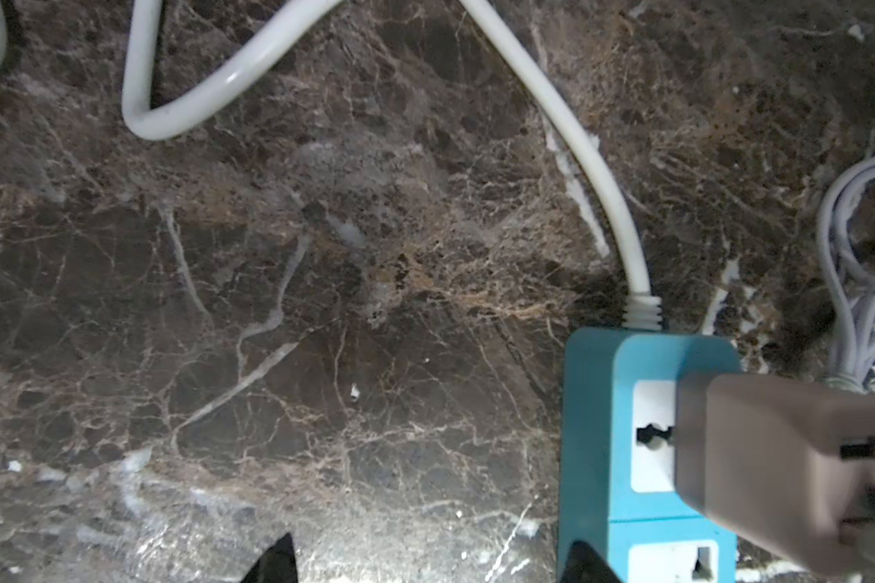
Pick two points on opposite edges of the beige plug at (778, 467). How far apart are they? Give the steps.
Actual size ≈ 4.1 cm
Edges: (762, 548), (797, 381)
Apparent size = √((797 − 762)² + (548 − 381)²) = 171 px
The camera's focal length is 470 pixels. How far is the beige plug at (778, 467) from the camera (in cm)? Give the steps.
Distance from the camera = focal length × actual size ÷ apparent size = 470 × 4.1 ÷ 171 = 11.3 cm
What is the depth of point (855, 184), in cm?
20.0
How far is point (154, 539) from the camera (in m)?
0.149
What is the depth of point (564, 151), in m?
0.179
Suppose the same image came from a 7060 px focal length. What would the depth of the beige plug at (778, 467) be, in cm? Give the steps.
Distance from the camera = focal length × actual size ÷ apparent size = 7060 × 4.1 ÷ 171 = 169.3 cm
